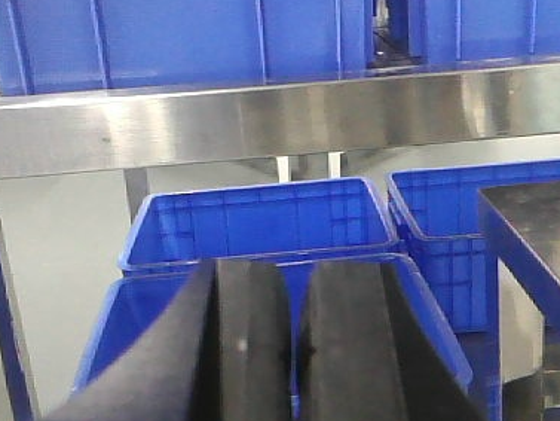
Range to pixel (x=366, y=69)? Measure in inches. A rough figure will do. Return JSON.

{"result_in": 25}

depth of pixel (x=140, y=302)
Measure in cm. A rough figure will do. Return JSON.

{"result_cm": 106}

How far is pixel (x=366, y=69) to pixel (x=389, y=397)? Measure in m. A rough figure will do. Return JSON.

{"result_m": 0.56}

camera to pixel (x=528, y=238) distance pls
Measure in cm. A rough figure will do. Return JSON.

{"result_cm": 53}

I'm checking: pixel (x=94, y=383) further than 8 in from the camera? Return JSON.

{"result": false}

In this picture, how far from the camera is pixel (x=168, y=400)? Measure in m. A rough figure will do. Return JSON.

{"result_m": 0.08}

